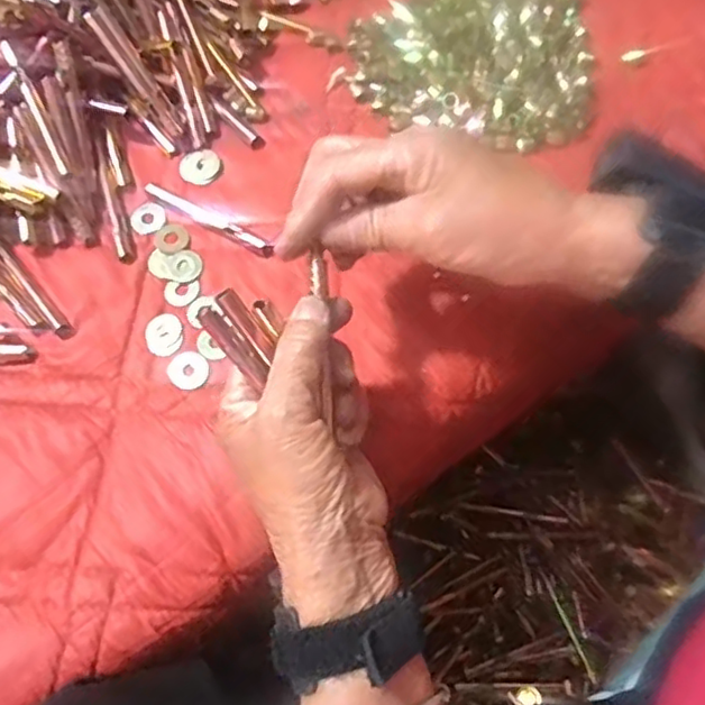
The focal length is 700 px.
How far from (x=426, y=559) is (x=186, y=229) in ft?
1.315

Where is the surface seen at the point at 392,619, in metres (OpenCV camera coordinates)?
(0.017, 0.115, 0.303)

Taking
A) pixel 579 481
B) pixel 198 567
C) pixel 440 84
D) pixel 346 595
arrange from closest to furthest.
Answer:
pixel 346 595 < pixel 198 567 < pixel 440 84 < pixel 579 481

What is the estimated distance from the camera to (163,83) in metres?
0.462

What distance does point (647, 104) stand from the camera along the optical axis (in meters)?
0.465

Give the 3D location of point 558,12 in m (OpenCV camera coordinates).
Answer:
(0.139, -0.229, 0.477)

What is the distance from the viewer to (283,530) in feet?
0.993

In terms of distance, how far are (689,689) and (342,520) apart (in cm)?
20.6

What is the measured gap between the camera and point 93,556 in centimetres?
37.3

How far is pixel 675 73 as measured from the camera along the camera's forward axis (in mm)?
464

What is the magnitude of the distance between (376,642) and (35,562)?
0.199 metres

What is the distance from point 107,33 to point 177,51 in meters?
0.045

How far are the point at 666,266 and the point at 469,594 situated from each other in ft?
1.494

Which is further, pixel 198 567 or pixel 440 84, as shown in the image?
pixel 440 84

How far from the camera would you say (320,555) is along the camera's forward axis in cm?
29.7

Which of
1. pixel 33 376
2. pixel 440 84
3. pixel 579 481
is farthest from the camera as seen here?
pixel 579 481

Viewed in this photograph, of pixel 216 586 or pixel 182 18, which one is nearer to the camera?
pixel 216 586

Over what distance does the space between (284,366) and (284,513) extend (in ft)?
0.208

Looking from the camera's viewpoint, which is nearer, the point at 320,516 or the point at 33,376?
the point at 320,516

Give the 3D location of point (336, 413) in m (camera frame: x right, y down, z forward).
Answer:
(-0.008, 0.029, 0.337)

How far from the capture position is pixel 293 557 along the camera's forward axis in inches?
11.82

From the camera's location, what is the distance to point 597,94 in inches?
18.39

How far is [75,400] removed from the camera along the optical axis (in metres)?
0.408
